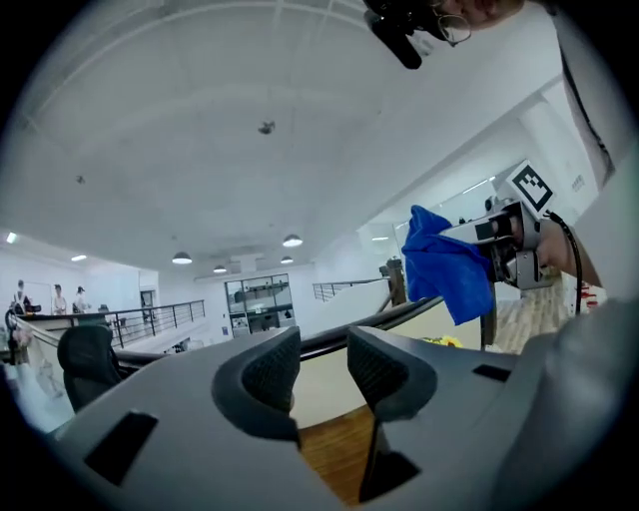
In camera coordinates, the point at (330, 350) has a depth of 0.43m.
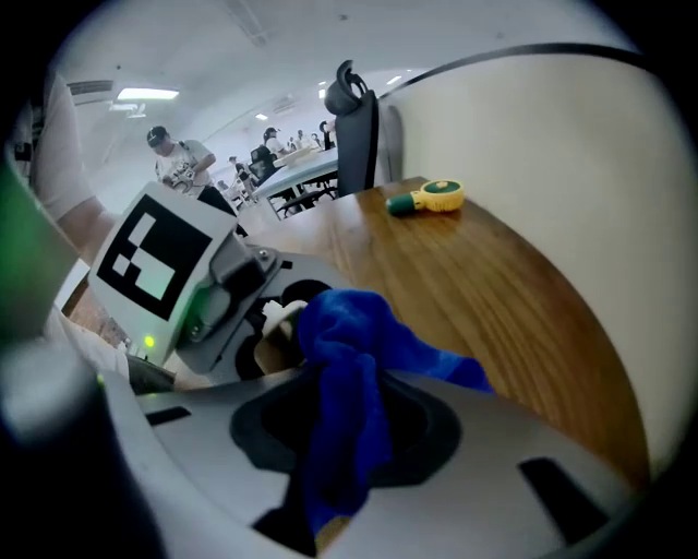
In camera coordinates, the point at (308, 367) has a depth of 0.09m.
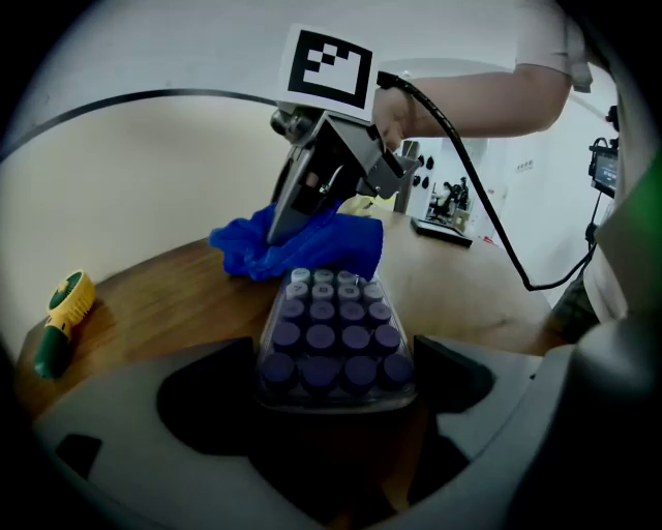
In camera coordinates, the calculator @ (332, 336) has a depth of 0.10m.
